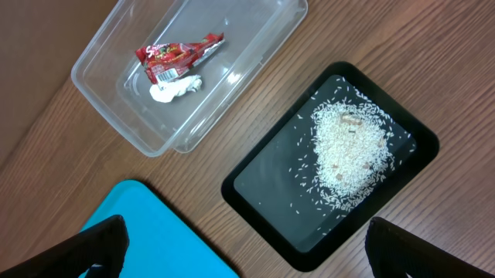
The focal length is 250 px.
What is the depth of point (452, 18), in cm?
35.6
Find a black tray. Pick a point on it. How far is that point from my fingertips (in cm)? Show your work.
Where the fingertips would meet: at (244, 230), depth ~ 9.5 cm
Black tray: at (264, 192), depth ~ 41.6 cm
Ahead = object depth - fingertip depth = 41.6 - 9.5 = 32.1 cm
Right of the fingertips ~ 3.1 cm
Down from the fingertips ~ 5.6 cm
Straight-line distance = sqrt(ahead**2 + right**2 + down**2) = sqrt(32.1**2 + 3.1**2 + 5.6**2) = 32.7 cm
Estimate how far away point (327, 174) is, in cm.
39.5
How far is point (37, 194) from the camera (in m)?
0.509
